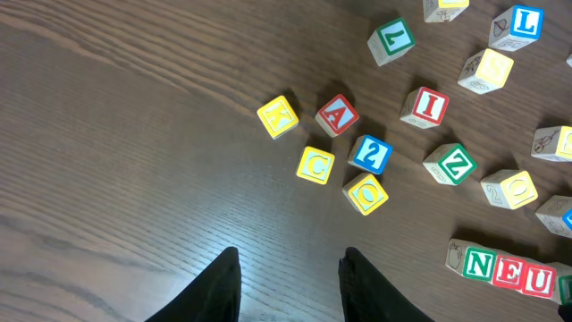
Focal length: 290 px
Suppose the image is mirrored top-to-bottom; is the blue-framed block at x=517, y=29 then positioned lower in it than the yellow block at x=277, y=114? Yes.
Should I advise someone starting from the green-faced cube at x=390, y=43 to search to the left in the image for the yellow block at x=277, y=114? Yes.
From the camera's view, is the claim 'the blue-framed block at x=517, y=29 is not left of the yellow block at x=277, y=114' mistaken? No.
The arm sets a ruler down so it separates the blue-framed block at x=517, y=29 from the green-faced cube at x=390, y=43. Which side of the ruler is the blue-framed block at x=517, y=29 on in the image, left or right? Right.
